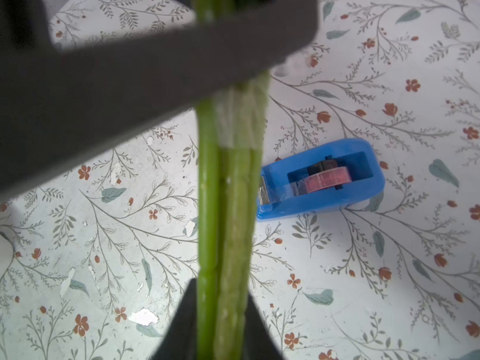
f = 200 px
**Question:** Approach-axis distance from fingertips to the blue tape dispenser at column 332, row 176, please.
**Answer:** 9.4 cm

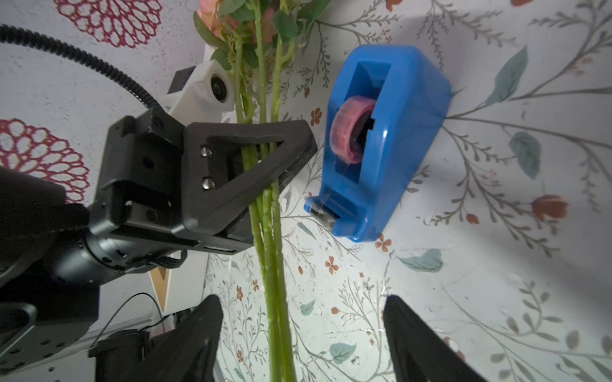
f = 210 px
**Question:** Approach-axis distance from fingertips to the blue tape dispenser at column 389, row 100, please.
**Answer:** 5.8 cm

